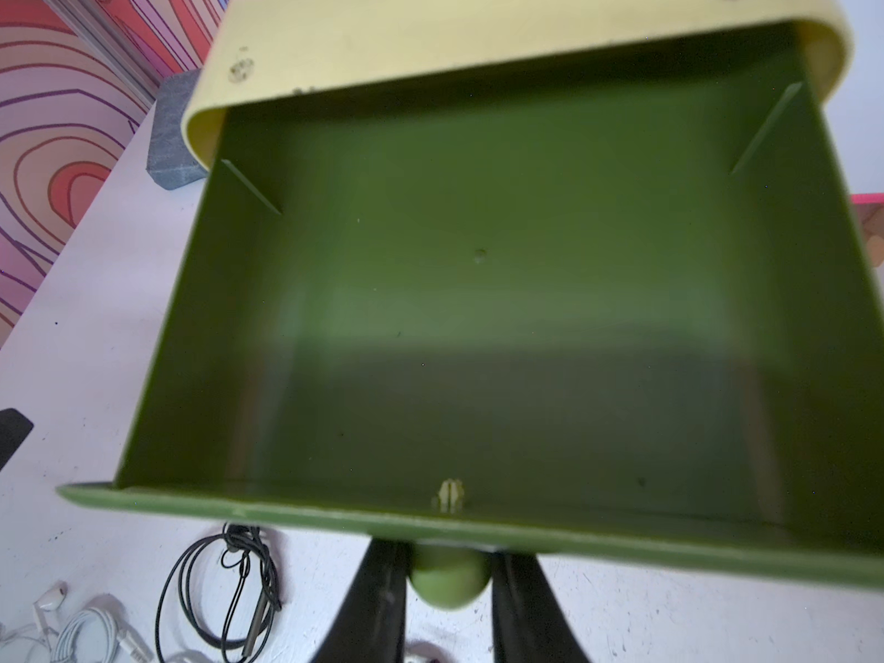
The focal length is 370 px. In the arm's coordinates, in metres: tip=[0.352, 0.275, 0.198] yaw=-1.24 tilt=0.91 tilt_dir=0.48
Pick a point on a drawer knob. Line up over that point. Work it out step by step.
Drawer knob: at (448, 573)
Where the gripper would land: (458, 542)
Error right in the picture ≈ 0.000 m
Error up in the picture ≈ -0.005 m
Picture right, in the arm's axes = (cos(yaw), sin(yaw)) = (cos(-1.24), sin(-1.24)) = (0.325, -0.946)
Picture up, in the arm's axes = (-sin(yaw), cos(yaw)) = (0.946, 0.325)
Move = error right × picture right + error up × picture up = 0.000 × (0.325, -0.946) + (-0.005) × (0.946, 0.325) = (-0.005, -0.002) m
Goal = tip + move = (0.352, 0.275) + (-0.005, -0.002) = (0.347, 0.273) m
Length of the move = √((-0.005)² + (-0.002)²) = 0.005 m
Lined up already (within 0.02 m)? 0.005 < 0.02, so yes
